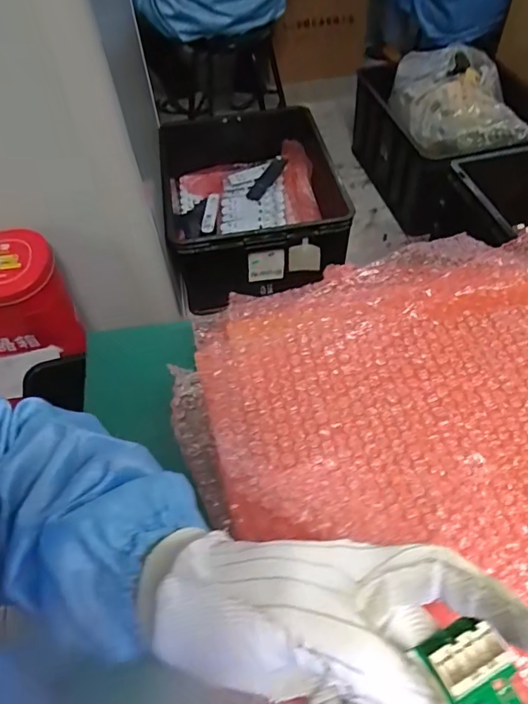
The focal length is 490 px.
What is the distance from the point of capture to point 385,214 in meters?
1.74

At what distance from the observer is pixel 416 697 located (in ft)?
0.56

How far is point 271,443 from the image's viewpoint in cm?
33.8

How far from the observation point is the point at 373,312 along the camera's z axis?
0.41 meters

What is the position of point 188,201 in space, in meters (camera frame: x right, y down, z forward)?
(-0.256, -0.509, 1.641)

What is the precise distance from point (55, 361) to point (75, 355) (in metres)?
0.04

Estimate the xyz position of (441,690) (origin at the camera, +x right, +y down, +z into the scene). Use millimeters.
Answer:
(64, 121, 177)

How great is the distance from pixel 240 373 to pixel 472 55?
1.84 m

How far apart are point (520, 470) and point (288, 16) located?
88.71 inches

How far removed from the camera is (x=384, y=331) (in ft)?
1.32

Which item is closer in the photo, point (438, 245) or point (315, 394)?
point (315, 394)

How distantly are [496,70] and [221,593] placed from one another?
6.380ft

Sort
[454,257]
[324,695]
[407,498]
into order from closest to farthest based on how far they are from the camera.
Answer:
[324,695] → [407,498] → [454,257]

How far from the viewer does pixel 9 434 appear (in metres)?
0.33

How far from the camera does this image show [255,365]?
380 mm

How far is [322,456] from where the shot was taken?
0.34 meters

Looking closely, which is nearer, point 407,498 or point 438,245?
point 407,498

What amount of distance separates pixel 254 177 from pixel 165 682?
153.6cm

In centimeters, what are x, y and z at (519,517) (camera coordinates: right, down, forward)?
(16.4, 10.7, 31.8)

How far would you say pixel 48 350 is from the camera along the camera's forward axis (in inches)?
40.62

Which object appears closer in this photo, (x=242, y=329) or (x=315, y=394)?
(x=315, y=394)

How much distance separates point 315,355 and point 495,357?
0.15 m

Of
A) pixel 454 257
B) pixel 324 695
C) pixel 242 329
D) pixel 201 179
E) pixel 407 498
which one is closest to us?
pixel 324 695
